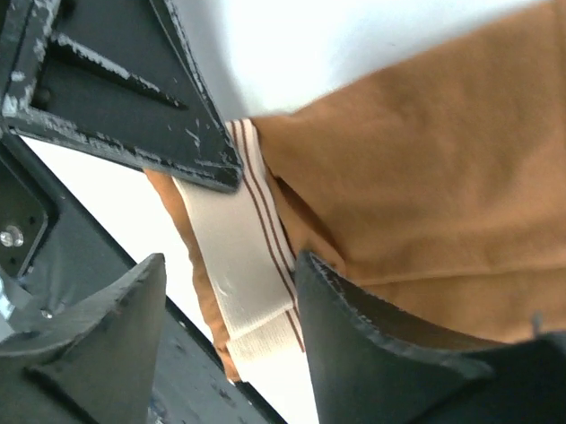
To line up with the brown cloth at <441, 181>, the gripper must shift right.
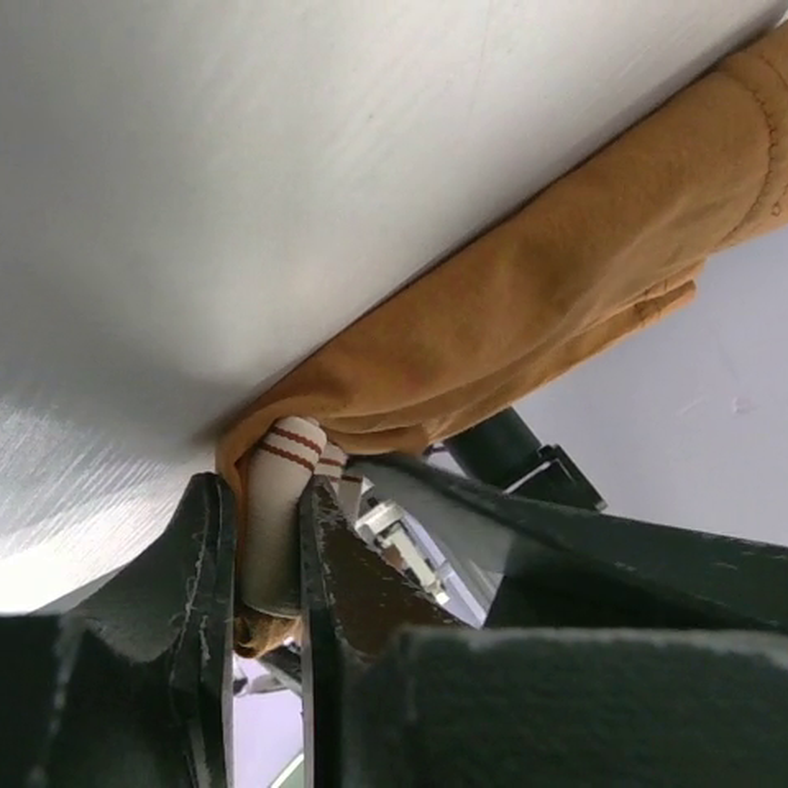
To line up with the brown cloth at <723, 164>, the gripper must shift right.
